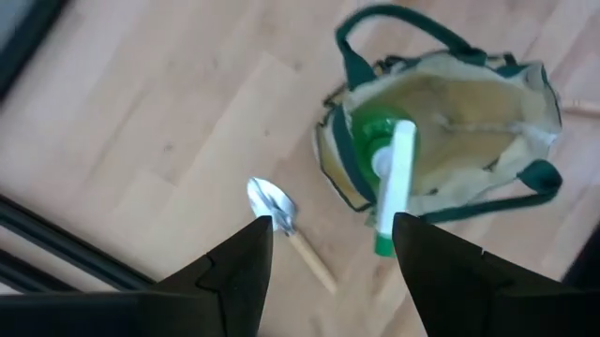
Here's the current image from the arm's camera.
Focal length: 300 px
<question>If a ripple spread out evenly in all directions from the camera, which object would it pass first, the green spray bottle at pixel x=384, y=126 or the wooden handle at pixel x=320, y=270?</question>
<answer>The green spray bottle.</answer>
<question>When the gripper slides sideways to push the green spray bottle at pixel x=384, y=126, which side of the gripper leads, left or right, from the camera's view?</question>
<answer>Right.</answer>
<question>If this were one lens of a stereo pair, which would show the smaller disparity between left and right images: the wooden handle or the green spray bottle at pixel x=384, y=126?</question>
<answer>The wooden handle.</answer>
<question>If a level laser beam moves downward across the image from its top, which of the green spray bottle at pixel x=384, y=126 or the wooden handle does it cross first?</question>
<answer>The green spray bottle.</answer>
